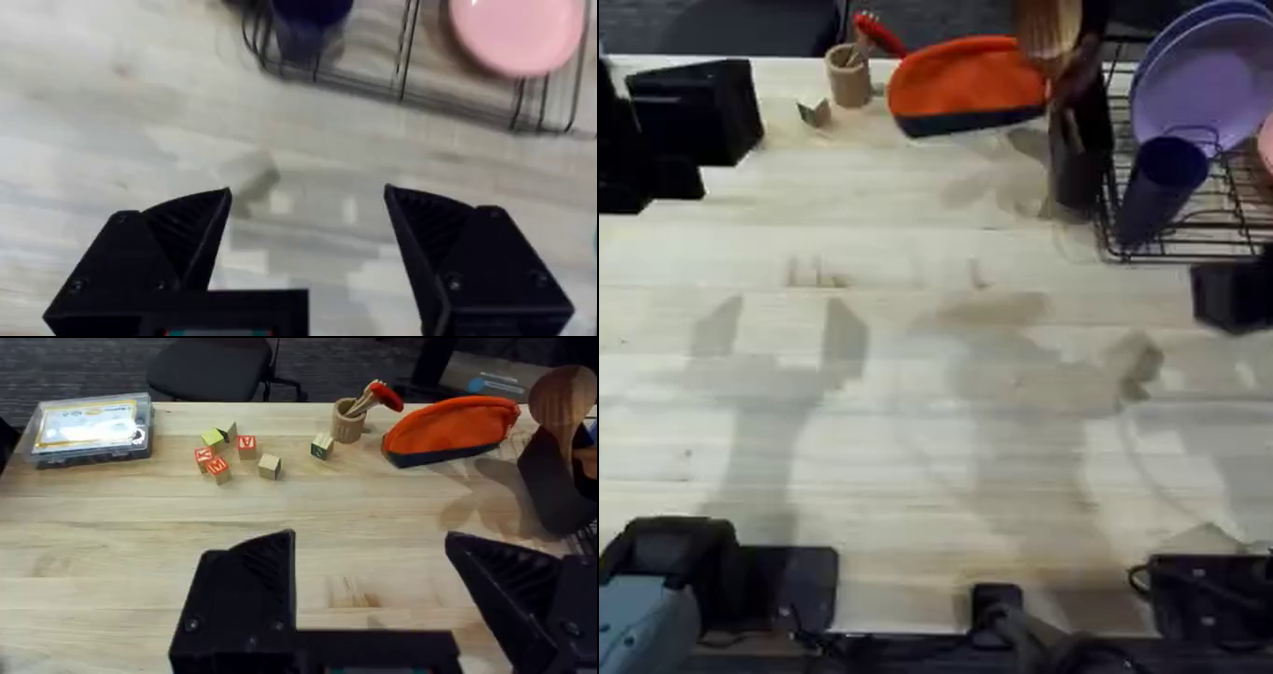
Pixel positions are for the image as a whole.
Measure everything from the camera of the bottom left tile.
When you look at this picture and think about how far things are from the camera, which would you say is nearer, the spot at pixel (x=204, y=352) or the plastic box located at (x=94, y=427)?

the plastic box located at (x=94, y=427)

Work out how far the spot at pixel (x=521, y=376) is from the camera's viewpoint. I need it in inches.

68.0 inches

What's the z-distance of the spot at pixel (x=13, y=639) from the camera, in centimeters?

45.4 centimeters

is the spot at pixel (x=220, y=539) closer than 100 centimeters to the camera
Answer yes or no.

yes

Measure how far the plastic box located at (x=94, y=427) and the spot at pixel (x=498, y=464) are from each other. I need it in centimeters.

72.4 centimeters

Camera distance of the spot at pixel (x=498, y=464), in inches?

23.9 inches

